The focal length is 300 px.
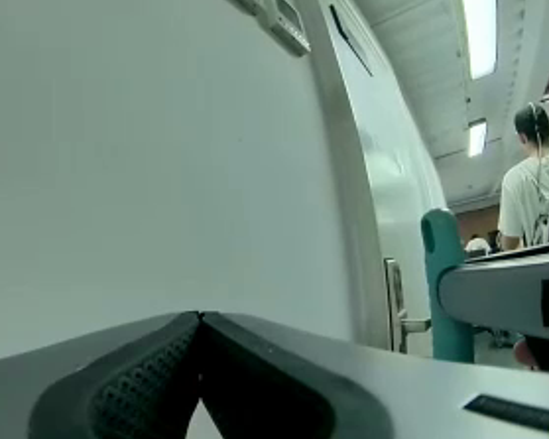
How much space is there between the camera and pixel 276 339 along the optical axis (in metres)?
0.095

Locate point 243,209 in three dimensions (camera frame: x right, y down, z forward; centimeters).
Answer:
(-2.3, -0.7, 22.5)

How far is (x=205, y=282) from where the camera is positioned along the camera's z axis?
0.596 feet

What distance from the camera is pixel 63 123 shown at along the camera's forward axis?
113 mm

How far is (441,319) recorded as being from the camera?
0.574 ft

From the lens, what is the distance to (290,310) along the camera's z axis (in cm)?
26.0

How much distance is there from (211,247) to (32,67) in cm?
14.7

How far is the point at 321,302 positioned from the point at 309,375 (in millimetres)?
246

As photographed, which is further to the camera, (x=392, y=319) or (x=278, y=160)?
(x=392, y=319)

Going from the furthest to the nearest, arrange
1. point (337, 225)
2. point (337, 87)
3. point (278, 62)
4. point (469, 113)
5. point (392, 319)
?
1. point (469, 113)
2. point (392, 319)
3. point (337, 87)
4. point (337, 225)
5. point (278, 62)

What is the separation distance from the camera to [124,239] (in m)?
0.137

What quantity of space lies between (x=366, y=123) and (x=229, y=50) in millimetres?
541

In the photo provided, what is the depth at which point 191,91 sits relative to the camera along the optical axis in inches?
7.73

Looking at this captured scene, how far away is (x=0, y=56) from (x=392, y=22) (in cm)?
244.5

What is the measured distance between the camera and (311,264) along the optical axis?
30.8 centimetres

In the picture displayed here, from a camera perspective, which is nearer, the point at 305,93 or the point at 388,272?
the point at 305,93

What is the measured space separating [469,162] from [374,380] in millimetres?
5264

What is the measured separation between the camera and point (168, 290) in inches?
6.15

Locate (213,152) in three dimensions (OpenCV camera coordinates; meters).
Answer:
(-0.043, -0.048, 0.207)

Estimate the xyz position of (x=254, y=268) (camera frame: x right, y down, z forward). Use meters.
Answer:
(-0.014, 0.037, 0.226)

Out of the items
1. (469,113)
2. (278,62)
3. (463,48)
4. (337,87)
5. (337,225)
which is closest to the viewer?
(278,62)

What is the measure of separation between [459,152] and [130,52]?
5059 millimetres

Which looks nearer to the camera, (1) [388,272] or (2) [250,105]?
(2) [250,105]
